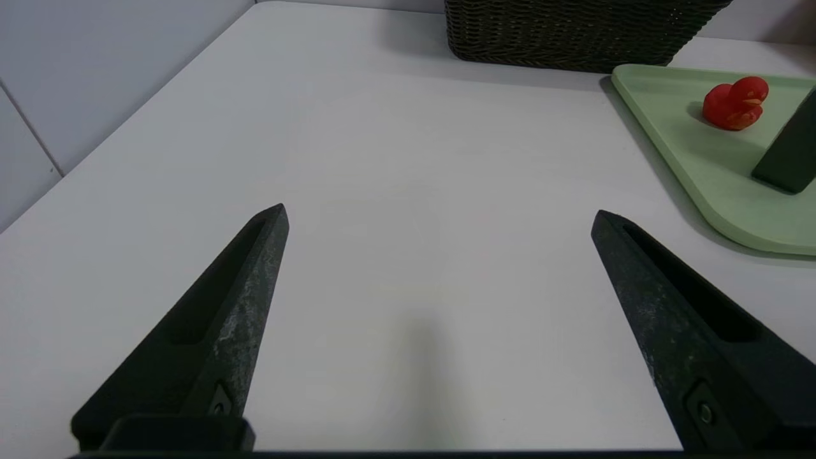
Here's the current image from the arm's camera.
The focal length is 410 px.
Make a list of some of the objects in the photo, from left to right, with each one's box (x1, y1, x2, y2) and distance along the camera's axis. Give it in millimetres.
1. black wicker basket: [446, 0, 731, 73]; 405 mm
2. green tray: [612, 64, 816, 255]; 321 mm
3. red rubber duck: [703, 76, 769, 131]; 350 mm

